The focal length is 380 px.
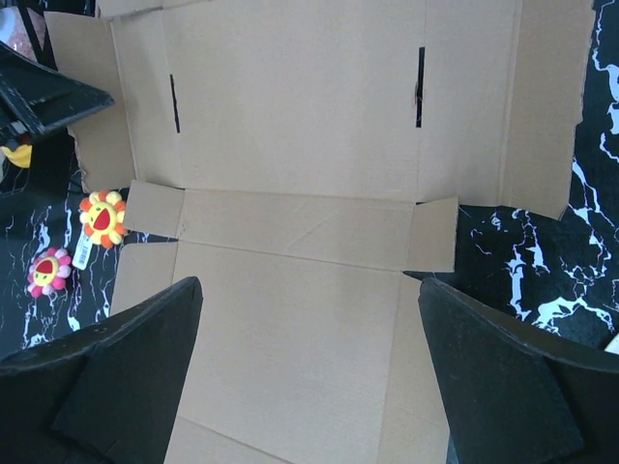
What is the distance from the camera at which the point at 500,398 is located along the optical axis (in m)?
0.09

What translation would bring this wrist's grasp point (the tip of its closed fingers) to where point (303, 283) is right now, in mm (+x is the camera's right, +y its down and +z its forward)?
(-8, 25, 204)

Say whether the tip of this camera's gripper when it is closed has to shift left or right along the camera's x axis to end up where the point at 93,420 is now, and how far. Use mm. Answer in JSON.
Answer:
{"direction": "left", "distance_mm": 43}

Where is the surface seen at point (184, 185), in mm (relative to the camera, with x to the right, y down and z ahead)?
(-146, -58, 429)

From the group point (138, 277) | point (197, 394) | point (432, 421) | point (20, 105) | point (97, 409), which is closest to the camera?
point (97, 409)

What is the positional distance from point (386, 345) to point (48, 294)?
43.7 cm

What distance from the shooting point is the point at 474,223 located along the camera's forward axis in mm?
299

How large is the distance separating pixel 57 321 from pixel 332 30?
488 millimetres

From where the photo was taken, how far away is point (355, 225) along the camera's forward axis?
33.9cm

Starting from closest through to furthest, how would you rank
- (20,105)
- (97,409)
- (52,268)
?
1. (97,409)
2. (20,105)
3. (52,268)

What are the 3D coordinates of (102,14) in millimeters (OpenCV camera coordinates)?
(-232, -243, 411)

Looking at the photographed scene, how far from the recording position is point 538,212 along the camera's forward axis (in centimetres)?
28.1

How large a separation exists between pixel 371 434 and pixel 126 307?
0.31 meters

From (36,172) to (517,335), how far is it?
0.54 metres

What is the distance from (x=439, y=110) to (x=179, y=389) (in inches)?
11.32

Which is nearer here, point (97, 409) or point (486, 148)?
point (97, 409)

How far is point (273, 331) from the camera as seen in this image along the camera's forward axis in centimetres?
36.0

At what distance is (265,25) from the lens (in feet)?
1.11

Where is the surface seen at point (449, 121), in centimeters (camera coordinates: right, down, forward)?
(11.3, -9.5, 31.3)

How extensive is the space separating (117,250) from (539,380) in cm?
48.5

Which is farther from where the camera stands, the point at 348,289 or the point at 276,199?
the point at 276,199

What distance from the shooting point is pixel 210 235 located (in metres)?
0.41

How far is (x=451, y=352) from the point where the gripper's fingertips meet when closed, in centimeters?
5.8

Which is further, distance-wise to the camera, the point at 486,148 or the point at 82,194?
the point at 82,194

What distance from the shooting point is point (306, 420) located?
1.099 ft

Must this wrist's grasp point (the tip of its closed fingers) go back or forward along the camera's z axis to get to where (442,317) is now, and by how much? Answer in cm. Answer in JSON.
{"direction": "back", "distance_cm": 2.7}

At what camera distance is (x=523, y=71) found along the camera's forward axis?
288mm
